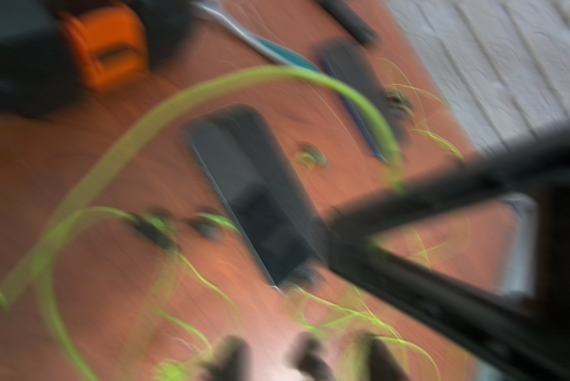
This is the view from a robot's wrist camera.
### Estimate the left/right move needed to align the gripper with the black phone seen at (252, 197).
left: 1.8 in

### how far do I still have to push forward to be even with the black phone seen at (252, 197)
approximately 5.1 in

